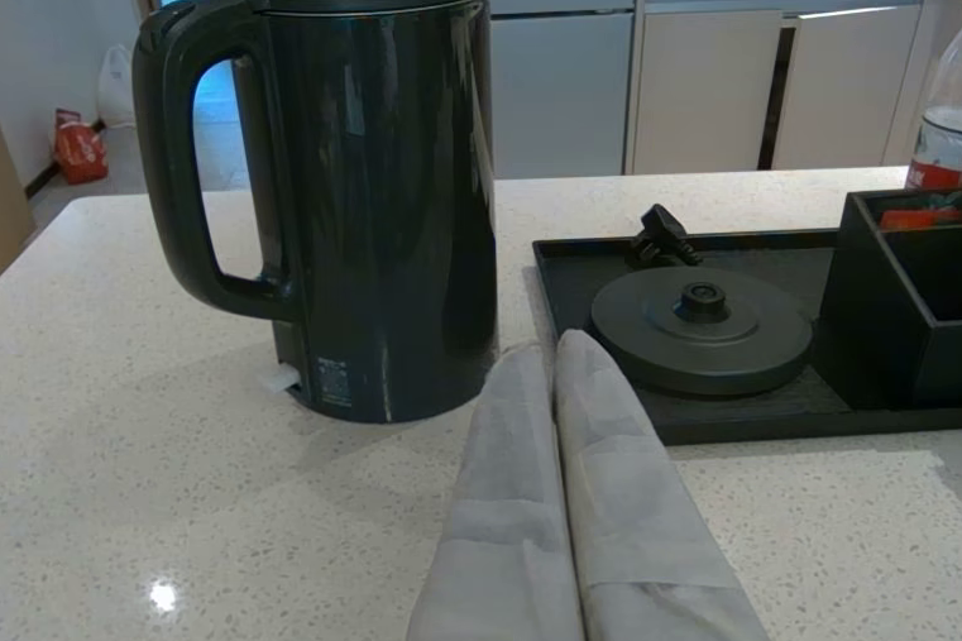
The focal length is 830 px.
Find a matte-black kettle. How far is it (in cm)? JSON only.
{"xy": [352, 39], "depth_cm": 36.0}
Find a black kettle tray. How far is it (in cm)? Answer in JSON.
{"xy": [834, 402], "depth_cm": 48.3}
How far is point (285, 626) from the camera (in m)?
0.362
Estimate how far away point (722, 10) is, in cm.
180.8
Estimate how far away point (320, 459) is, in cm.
45.4
